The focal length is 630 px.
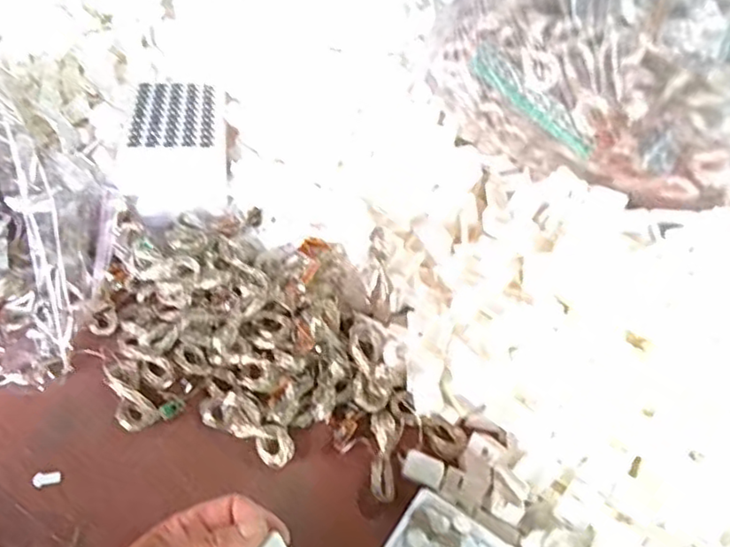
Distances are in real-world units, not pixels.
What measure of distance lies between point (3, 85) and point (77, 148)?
9.5 cm

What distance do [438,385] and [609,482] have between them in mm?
118

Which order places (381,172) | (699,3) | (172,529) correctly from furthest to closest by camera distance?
(381,172), (699,3), (172,529)

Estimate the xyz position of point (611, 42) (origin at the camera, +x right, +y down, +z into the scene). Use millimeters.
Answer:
(152, -147, 425)

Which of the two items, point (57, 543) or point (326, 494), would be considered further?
point (326, 494)

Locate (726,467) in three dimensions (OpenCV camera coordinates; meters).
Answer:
(0.223, 0.122, 0.446)

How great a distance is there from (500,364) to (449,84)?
0.228 metres

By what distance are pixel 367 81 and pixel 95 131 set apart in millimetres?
280

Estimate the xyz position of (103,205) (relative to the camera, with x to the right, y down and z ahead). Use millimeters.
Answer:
(-191, -50, 436)

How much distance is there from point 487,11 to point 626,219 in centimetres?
18.7

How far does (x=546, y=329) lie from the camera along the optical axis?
18.39 inches

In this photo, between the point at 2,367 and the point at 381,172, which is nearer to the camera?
the point at 2,367

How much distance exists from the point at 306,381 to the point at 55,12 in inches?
18.93

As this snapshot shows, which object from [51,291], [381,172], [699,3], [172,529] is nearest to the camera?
[172,529]

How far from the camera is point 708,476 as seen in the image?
0.444 m

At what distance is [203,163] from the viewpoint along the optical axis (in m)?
0.542

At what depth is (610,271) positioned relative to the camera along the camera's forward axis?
1.529 feet

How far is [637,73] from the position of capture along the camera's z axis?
42.4 cm

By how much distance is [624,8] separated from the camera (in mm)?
424

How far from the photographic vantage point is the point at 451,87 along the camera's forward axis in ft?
1.728

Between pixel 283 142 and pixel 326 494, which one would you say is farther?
pixel 283 142

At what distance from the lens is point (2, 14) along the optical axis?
613 mm

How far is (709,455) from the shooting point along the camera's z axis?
0.448 meters
